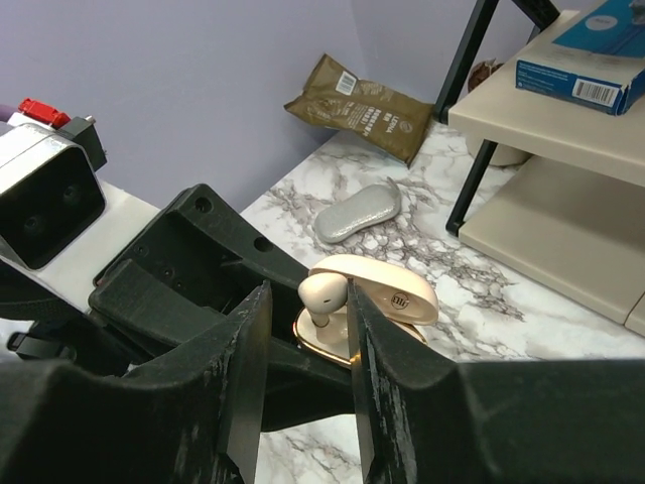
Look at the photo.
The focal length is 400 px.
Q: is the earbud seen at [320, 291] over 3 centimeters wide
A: No
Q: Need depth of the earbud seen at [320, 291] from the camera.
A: 15 centimeters
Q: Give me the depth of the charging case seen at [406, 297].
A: 14 centimeters
